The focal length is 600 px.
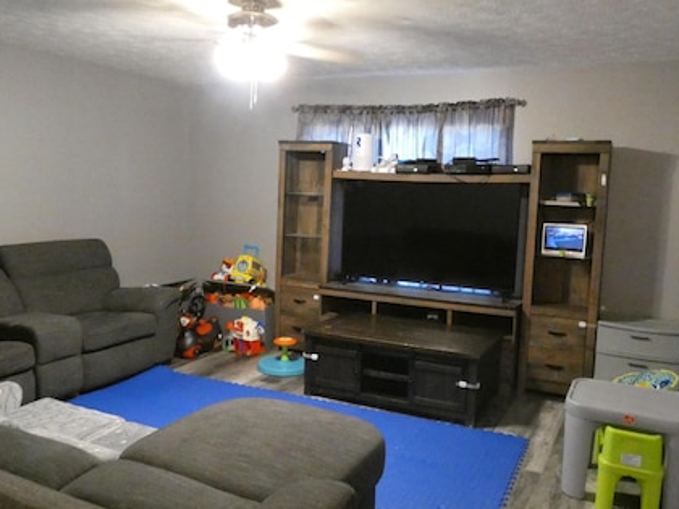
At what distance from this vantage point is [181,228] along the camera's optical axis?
6.00m

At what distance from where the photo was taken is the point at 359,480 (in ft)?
7.14

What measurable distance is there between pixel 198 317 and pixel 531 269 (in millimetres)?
2789

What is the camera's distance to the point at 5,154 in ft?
14.4

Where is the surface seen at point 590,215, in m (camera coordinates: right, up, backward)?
(1.79, 0.27, -4.22)

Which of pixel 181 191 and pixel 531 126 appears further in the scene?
pixel 181 191

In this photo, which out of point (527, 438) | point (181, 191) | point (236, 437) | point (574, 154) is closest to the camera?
point (236, 437)

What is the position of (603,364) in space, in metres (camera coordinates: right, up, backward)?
(1.75, -0.73, -3.93)

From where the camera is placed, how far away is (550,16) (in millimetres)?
3169

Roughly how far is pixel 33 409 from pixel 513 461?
8.44 ft

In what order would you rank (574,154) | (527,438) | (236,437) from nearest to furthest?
(236,437), (527,438), (574,154)

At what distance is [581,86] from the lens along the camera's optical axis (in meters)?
4.37

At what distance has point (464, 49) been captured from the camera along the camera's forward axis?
3963 mm

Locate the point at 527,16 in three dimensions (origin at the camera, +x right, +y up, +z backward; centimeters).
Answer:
(101, 127, -318)

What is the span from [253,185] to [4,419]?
325 cm

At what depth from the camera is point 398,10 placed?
3.13 metres

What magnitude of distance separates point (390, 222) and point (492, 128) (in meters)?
1.06

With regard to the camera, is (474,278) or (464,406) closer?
(464,406)

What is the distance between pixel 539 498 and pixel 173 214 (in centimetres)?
430

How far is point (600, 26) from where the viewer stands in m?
3.32

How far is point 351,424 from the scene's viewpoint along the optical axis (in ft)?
8.13

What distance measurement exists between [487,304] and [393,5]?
6.90 ft

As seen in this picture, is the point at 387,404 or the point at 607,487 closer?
the point at 607,487
